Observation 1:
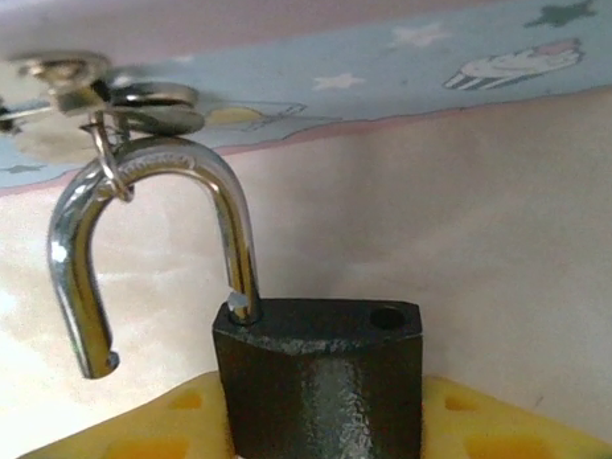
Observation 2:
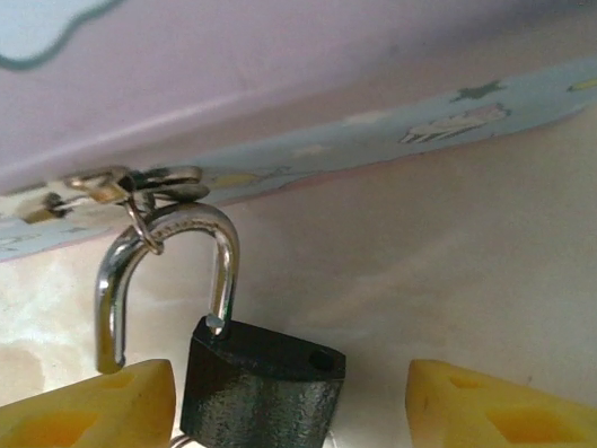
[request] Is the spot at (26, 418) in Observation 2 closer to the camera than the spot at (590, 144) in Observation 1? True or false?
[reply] true
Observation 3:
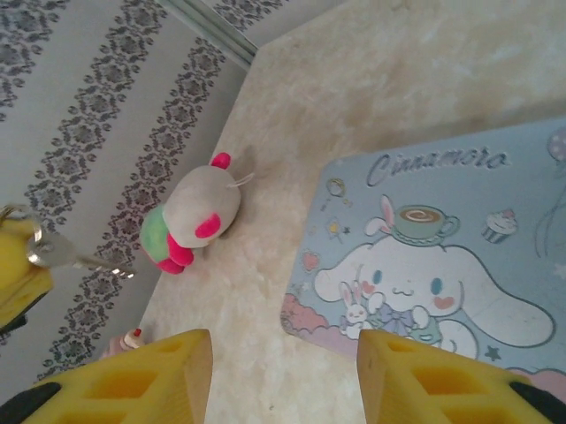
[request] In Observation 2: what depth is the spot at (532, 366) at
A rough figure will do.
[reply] roughly 9 cm
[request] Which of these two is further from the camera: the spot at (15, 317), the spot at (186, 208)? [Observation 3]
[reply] the spot at (186, 208)
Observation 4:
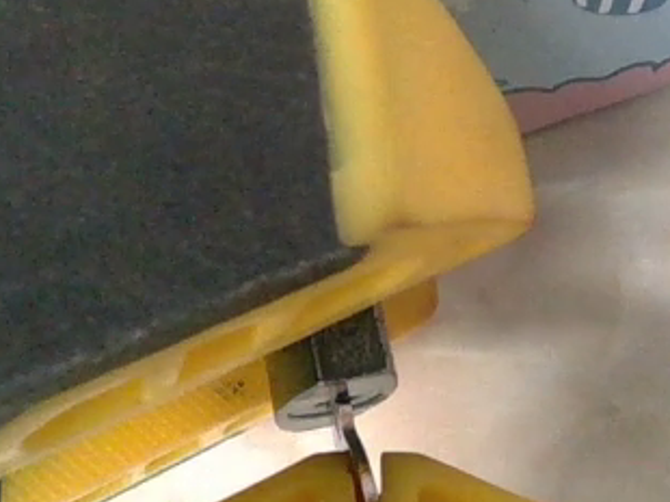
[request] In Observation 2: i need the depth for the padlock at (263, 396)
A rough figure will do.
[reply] roughly 9 cm
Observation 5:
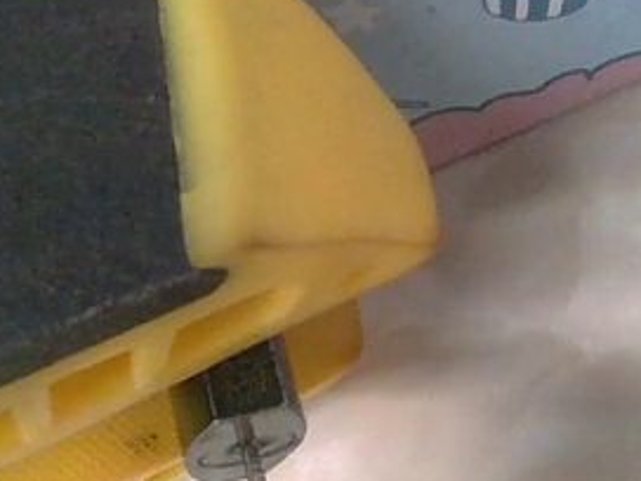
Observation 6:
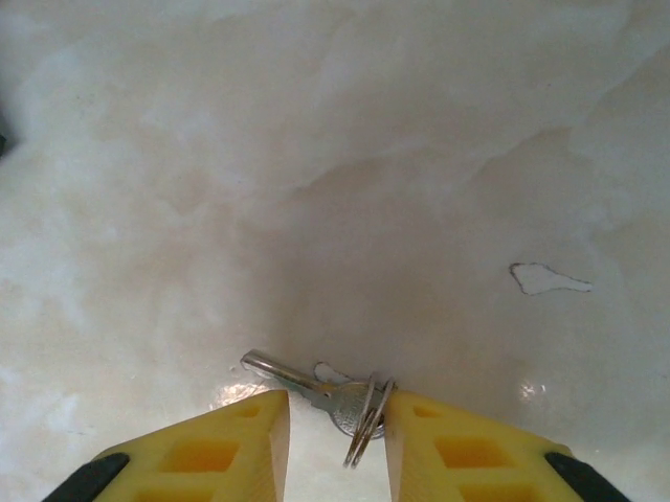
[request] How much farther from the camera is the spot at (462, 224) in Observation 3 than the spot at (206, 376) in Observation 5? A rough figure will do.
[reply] 7 cm
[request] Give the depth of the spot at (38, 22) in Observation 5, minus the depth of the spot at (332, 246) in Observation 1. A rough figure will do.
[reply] -3 cm
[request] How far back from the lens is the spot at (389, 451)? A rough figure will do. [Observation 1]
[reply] roughly 8 cm
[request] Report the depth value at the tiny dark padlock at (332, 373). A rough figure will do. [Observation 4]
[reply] roughly 9 cm
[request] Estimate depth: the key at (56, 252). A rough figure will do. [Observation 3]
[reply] roughly 13 cm
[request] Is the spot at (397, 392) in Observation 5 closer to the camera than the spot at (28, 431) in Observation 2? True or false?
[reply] false
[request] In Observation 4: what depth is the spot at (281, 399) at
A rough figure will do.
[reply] roughly 10 cm
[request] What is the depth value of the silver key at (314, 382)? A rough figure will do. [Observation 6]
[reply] roughly 10 cm
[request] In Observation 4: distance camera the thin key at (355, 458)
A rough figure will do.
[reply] roughly 9 cm
